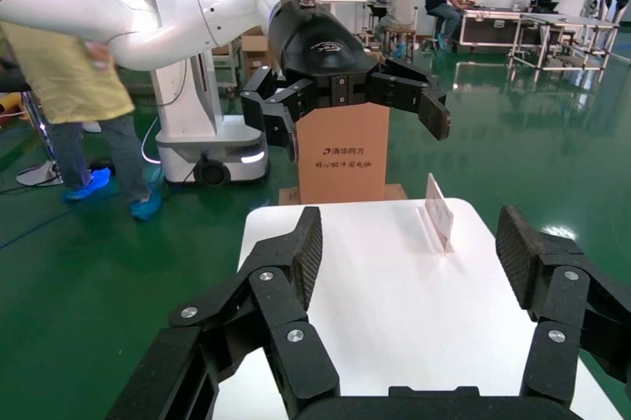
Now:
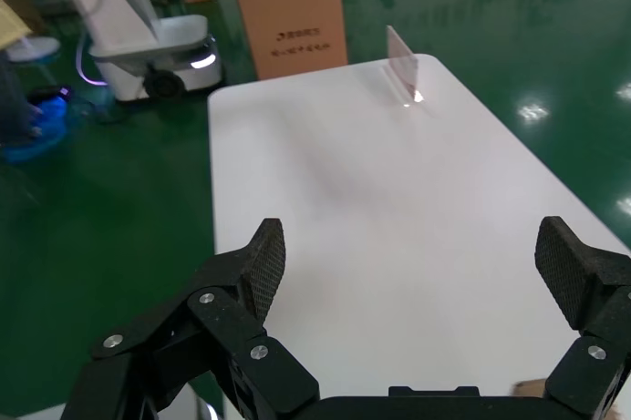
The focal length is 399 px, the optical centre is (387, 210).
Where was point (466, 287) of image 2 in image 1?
out of view
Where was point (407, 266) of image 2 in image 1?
out of view
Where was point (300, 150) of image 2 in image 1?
[323, 295]
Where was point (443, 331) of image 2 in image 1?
out of view
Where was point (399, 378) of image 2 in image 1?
out of view
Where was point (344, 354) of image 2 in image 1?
out of view
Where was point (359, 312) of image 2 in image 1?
out of view
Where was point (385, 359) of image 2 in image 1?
out of view
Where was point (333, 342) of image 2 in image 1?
out of view
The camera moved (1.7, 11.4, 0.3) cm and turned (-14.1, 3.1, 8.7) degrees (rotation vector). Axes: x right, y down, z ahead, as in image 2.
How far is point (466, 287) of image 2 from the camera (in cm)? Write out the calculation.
Same point in image 1: out of view, so can't triangulate
Depth by eye ≈ 56.4 cm
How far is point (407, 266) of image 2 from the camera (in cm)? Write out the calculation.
Same point in image 1: out of view, so can't triangulate
Depth by eye ≈ 59.5 cm
